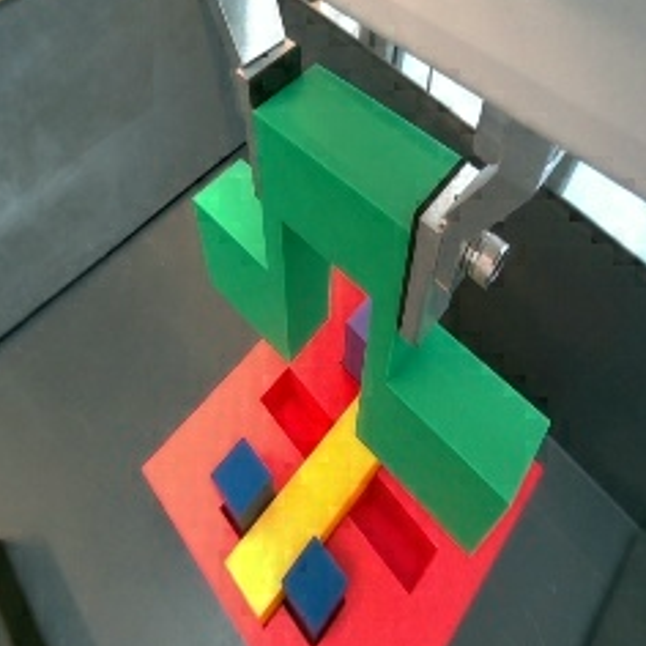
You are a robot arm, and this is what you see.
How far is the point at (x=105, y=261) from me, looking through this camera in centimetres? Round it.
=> Around 48cm.
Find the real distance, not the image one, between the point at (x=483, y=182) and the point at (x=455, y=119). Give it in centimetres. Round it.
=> Around 30cm.
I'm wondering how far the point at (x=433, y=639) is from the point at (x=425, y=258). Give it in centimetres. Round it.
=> Around 26cm.
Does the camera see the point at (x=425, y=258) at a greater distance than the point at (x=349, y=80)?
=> No.
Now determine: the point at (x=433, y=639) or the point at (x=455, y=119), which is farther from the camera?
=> The point at (x=455, y=119).
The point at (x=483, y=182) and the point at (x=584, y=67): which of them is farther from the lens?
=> The point at (x=483, y=182).
